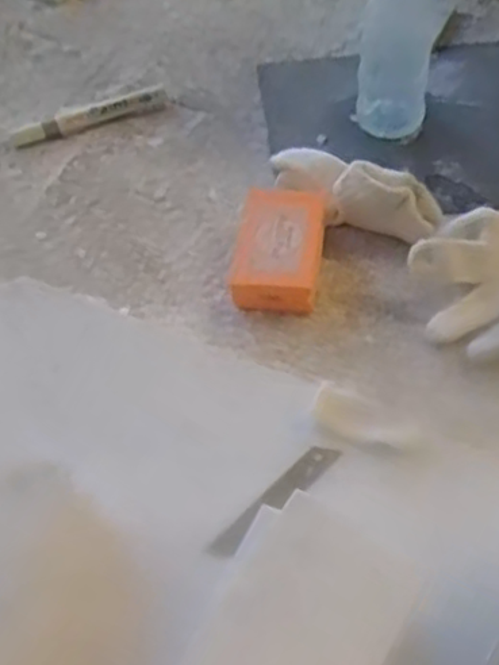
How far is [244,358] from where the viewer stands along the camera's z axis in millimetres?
564

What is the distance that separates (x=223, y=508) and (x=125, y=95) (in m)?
0.437

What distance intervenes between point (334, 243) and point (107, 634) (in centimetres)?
34.0

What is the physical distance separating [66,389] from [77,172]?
0.788 ft

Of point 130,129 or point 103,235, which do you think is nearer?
point 103,235

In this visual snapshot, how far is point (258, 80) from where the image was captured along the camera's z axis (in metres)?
0.773

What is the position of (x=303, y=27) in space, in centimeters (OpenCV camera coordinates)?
(5.5, -29.7, 82.3)

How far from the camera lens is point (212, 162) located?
704mm

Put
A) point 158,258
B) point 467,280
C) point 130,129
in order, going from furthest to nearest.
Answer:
point 130,129
point 158,258
point 467,280

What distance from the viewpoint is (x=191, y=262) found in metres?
0.630

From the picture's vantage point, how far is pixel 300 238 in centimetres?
59.1

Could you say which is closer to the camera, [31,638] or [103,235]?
[31,638]

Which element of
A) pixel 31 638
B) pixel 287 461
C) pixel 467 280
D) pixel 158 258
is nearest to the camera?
pixel 31 638

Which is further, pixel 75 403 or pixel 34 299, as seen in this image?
pixel 34 299

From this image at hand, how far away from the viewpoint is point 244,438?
51.2 centimetres

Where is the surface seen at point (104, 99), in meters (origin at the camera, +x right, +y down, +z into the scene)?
(-0.130, -0.208, 0.762)

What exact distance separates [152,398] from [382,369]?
159 mm

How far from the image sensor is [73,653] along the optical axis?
1.362ft

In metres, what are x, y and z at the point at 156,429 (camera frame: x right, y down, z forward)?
(-0.060, 0.063, 0.519)

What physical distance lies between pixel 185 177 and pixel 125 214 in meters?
0.063

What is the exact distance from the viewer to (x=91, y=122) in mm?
740

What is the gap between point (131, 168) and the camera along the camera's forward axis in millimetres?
704

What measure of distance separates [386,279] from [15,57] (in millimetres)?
455
